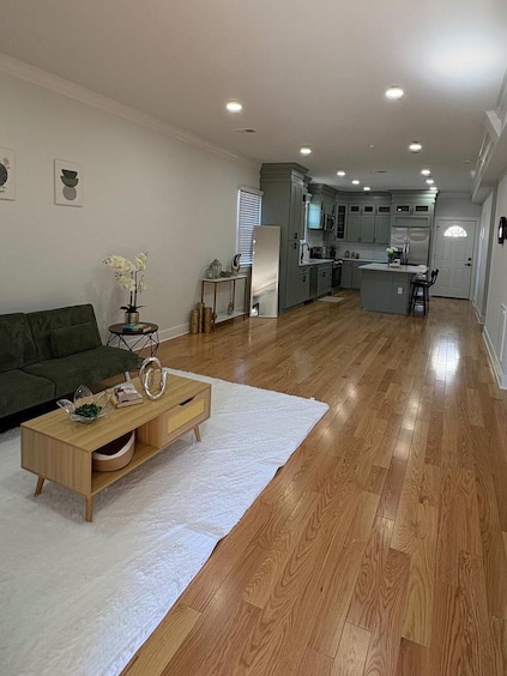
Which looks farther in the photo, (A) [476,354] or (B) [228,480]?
(A) [476,354]

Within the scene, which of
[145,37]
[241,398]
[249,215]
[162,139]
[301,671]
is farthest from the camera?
[249,215]

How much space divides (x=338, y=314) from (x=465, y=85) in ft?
16.3

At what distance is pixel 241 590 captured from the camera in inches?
73.3

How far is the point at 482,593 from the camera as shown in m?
1.84

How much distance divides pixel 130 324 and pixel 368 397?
254 cm

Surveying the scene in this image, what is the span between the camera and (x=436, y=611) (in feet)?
5.78

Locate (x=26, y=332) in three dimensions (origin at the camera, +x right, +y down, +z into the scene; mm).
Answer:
(-1862, -95, 3405)

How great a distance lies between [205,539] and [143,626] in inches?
17.5

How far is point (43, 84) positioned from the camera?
10.9ft

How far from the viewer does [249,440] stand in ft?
9.73

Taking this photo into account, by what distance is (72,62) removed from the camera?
3.00m

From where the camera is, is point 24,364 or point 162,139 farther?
point 162,139

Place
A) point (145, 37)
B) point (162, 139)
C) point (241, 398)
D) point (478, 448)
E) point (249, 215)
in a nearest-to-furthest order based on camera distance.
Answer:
1. point (145, 37)
2. point (478, 448)
3. point (241, 398)
4. point (162, 139)
5. point (249, 215)

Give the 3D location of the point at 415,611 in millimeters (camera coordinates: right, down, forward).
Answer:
(667, 1079, 1767)

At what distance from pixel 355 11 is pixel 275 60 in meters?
0.85

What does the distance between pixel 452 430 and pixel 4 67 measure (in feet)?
15.4

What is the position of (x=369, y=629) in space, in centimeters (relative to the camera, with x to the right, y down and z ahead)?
(46, 109, 170)

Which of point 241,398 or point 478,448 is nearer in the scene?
point 478,448

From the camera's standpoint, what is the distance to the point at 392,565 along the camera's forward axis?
1988 millimetres

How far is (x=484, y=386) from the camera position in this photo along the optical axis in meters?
4.14

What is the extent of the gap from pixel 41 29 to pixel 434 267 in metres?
9.40

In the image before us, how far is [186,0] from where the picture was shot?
1.98 meters
